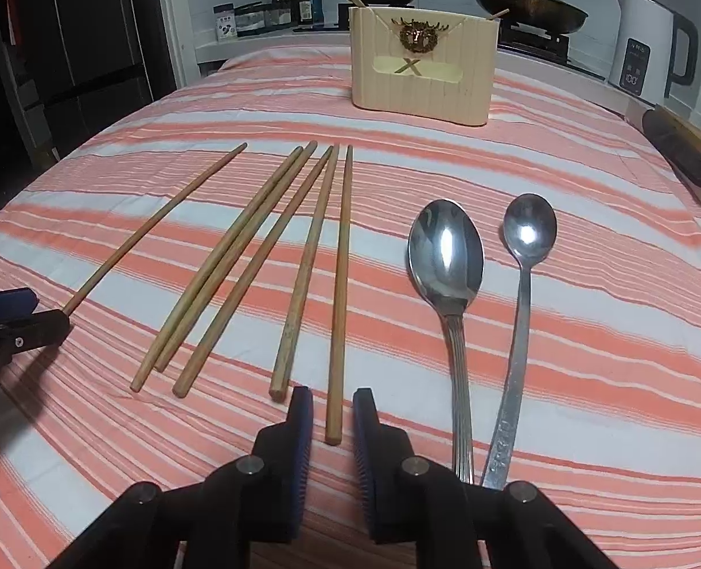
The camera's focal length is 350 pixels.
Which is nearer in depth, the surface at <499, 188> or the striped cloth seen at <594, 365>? The striped cloth seen at <594, 365>.
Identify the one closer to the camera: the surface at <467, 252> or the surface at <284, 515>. The surface at <284, 515>.
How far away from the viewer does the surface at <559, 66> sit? 52.9 centimetres.
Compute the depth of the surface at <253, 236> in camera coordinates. 20.5 centimetres.
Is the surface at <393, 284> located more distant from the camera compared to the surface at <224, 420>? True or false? True.
